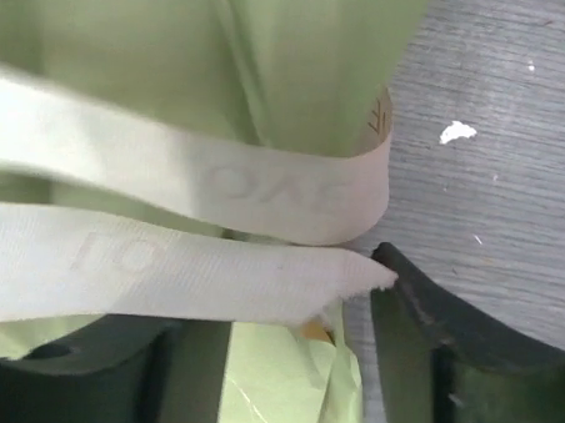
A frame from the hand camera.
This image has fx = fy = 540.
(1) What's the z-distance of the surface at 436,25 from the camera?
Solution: Its depth is about 5.7 inches.
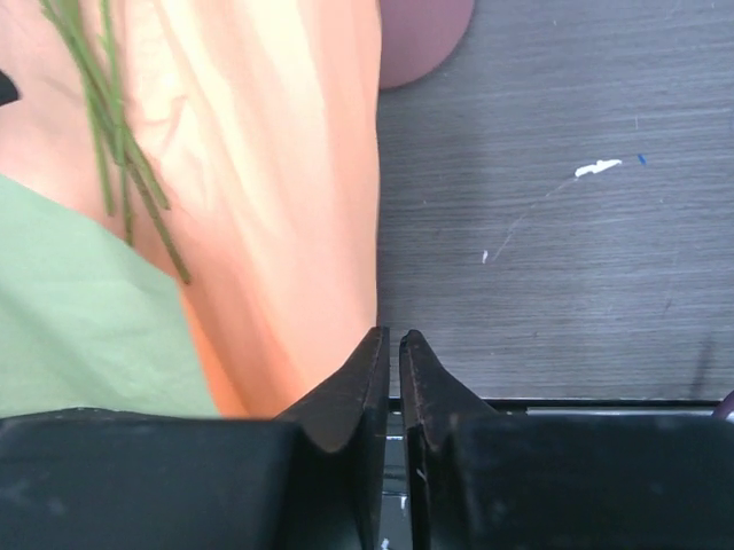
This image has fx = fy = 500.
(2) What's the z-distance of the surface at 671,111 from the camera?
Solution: Its depth is about 11.5 inches.
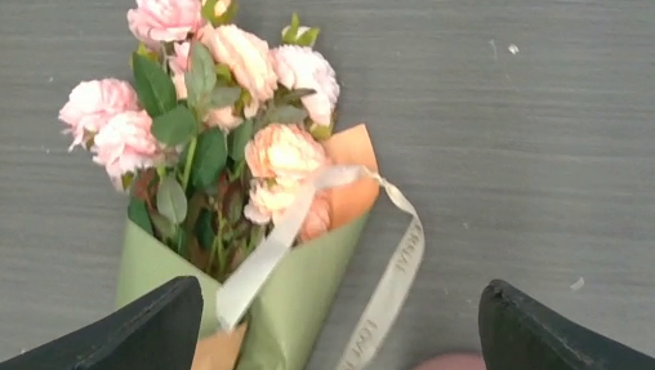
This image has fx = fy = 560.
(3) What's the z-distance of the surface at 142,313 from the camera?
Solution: Its depth is about 4.4 inches.
